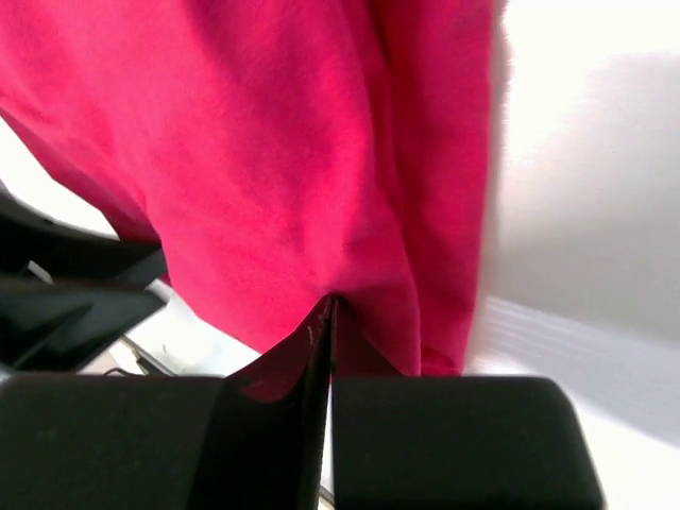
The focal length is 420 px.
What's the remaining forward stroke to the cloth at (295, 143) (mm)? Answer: 23 millimeters
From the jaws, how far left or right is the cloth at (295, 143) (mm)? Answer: 10 millimeters left
